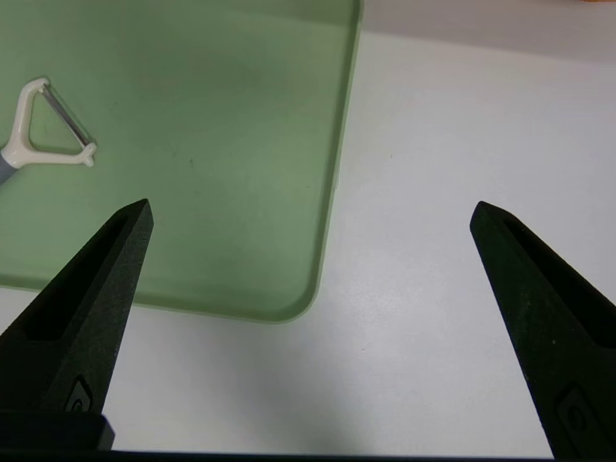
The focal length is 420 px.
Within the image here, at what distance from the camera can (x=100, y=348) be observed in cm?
8.3

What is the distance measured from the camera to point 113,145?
0.303m

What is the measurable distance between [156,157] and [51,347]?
260 mm

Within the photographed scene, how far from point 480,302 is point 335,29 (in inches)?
9.50

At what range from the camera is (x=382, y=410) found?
0.358 m

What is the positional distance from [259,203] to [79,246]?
14.6 cm

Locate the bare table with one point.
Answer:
(469, 128)

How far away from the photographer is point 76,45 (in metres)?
0.290

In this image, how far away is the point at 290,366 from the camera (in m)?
0.346

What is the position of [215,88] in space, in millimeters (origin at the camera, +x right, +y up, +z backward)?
(-68, 105, -304)

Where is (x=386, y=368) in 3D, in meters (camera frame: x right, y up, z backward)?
(0.065, -0.115, -0.352)

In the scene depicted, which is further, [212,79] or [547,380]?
[212,79]

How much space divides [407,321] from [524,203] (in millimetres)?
130

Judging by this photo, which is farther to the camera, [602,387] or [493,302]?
[493,302]

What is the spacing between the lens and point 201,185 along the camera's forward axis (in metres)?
0.314

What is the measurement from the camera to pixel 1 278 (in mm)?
312

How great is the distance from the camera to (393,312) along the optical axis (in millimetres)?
345
